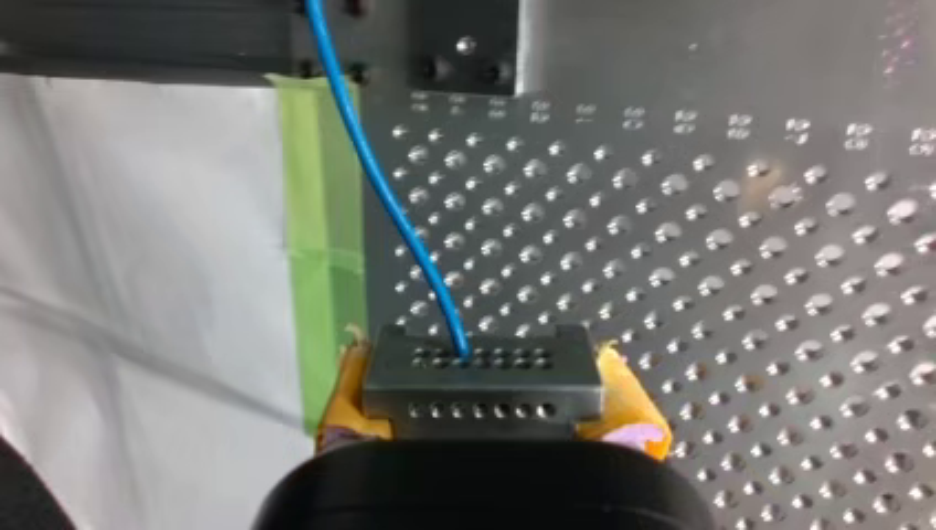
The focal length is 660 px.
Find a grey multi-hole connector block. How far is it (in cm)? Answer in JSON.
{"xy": [517, 391], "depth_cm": 11.2}
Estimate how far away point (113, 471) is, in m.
0.57
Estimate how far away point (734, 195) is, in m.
0.26
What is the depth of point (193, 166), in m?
0.39
